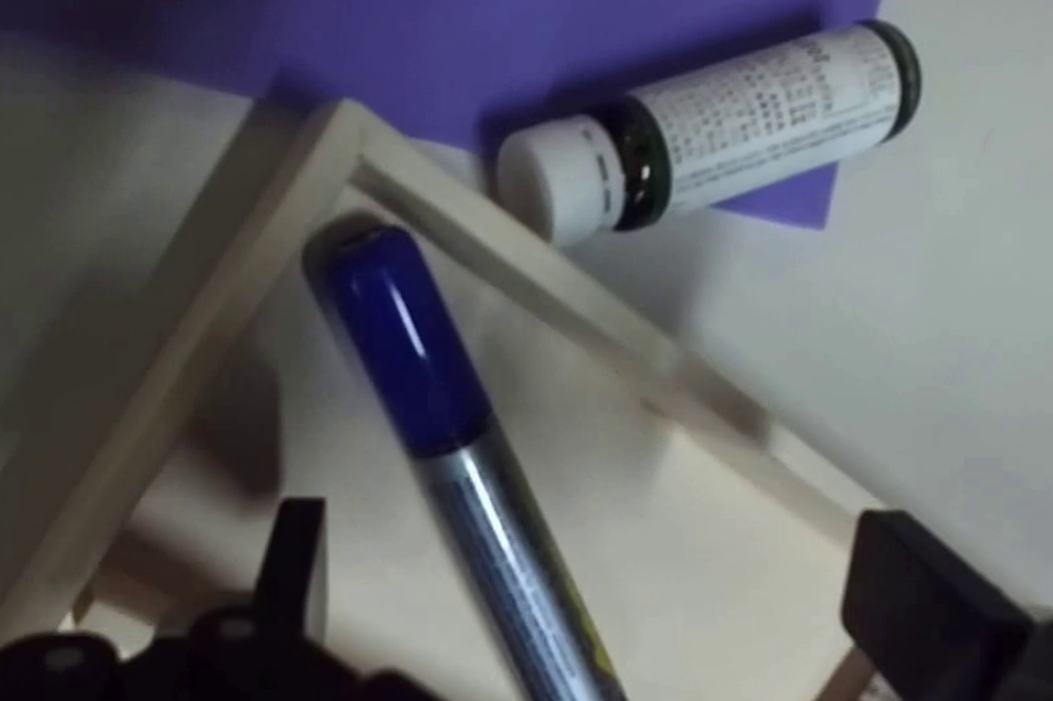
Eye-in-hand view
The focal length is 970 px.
what is distance of the shallow light-wood tray to the camera
1: 6.9 in
2: 4.6 in
3: 3.1 in
4: 10.3 in
Answer: 1
What would you say the width of the white-labelled bottle is?
Answer: 0.9 in
How far does the blue-capped silver marker lie from the point of view of this shot?
1: 6.9 in
2: 3.3 in
Answer: 1
